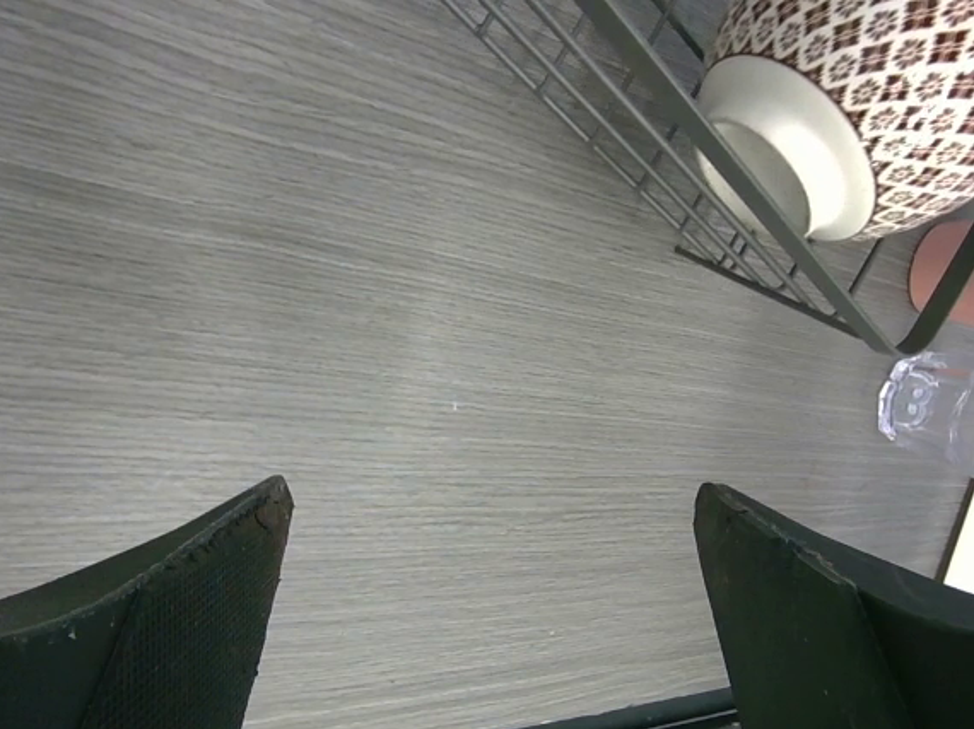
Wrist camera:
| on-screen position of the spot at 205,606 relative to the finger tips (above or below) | below |
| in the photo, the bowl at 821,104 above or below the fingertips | above |
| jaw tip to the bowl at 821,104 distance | 14 centimetres |
